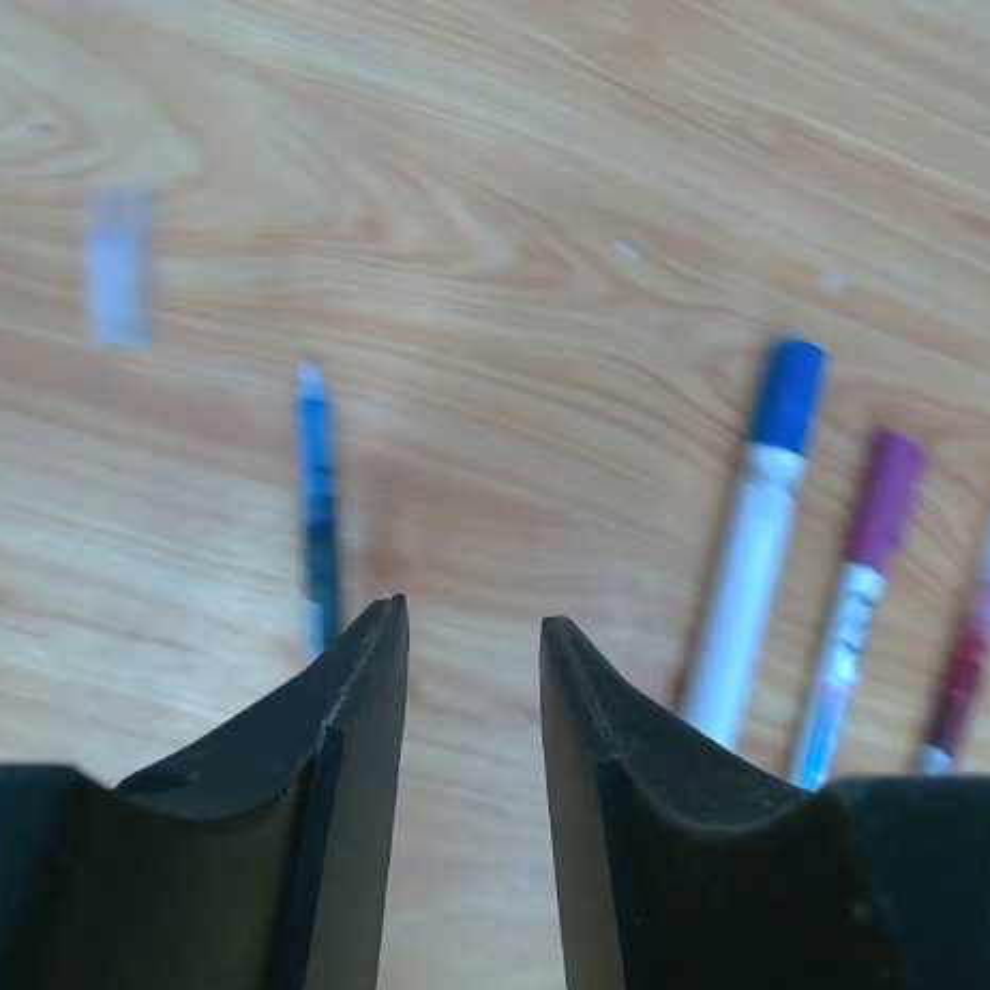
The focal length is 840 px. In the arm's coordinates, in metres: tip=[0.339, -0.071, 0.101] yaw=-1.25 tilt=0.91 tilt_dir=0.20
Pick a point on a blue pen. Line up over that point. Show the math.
Blue pen: pixel (316, 416)
Going straight down, the gripper lands at: (427, 595)
Error right in the image ≈ -0.031 m
Error up in the image ≈ 0.048 m
Image right, in the arm's axes = (cos(yaw), sin(yaw)) = (cos(-1.25), sin(-1.25)) = (0.315, -0.949)
Image up, in the arm's axes = (-sin(yaw), cos(yaw)) = (0.949, 0.315)
Move = error right * image right + error up * image up = -0.031 * (0.315, -0.949) + 0.048 * (0.949, 0.315) = (0.036, 0.045) m
Target = tip + move = (0.339, -0.071) + (0.036, 0.045) = (0.375, -0.026) m
Distance to move = sqrt(0.036^2 + 0.045^2) = 0.058 m
Lined up before moving (within 0.02 m)? 0.058 >= 0.02, so no
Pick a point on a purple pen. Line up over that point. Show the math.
Purple pen: pixel (896, 459)
Going straight down, the gripper lands at: (427, 595)
Error right in the image ≈ 0.136 m
Error up in the image ≈ 0.041 m
Image right, in the arm's axes = (cos(yaw), sin(yaw)) = (cos(-1.25), sin(-1.25)) = (0.315, -0.949)
Image up, in the arm's axes = (-sin(yaw), cos(yaw)) = (0.949, 0.315)
Move = error right * image right + error up * image up = 0.136 * (0.315, -0.949) + 0.041 * (0.949, 0.315) = (0.082, -0.116) m
Target = tip + move = (0.339, -0.071) + (0.082, -0.116) = (0.421, -0.187) m
Distance to move = sqrt(0.082^2 + (-0.116)^2) = 0.142 m
Lined up before moving (within 0.02 m)? 0.142 >= 0.02, so no
